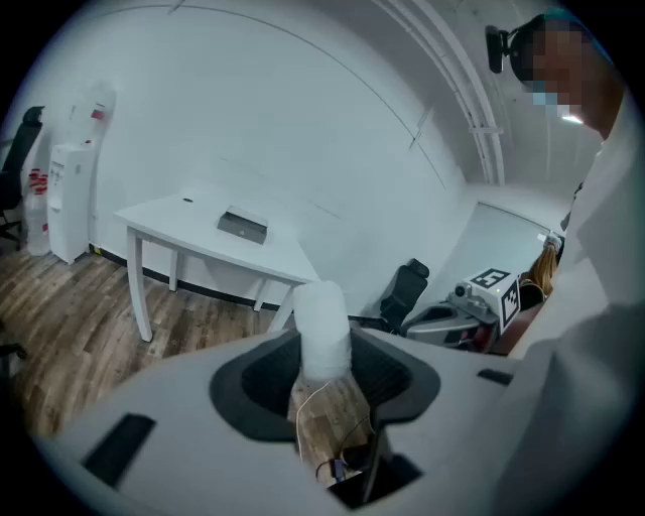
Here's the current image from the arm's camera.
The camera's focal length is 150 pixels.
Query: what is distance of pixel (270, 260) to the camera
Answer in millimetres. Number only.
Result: 631
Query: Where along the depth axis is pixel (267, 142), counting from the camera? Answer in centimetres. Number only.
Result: 74.1
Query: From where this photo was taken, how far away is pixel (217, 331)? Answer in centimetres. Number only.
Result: 82.1
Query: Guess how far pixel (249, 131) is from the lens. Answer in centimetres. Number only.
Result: 66.5
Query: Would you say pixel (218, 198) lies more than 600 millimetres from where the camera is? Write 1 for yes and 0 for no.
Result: 1
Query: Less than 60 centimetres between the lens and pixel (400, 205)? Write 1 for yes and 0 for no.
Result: 0
